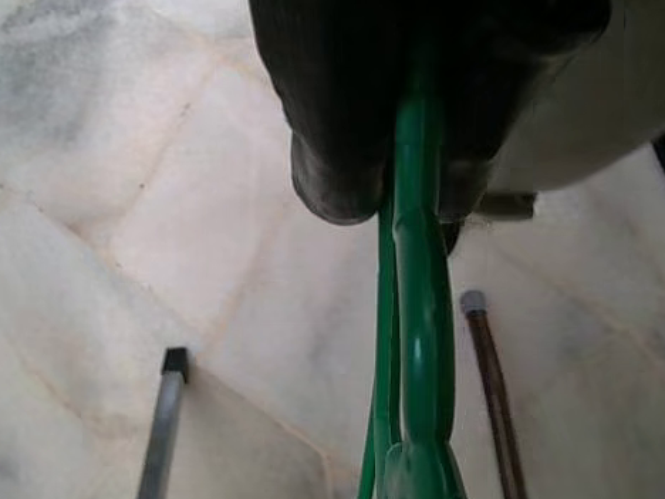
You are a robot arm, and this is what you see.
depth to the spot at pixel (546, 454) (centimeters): 56.9
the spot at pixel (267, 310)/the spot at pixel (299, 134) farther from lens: spot at pixel (267, 310)
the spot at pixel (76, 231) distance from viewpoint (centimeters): 60.5
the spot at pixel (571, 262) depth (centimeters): 58.2
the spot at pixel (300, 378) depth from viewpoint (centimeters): 58.5
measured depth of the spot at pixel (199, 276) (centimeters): 59.8
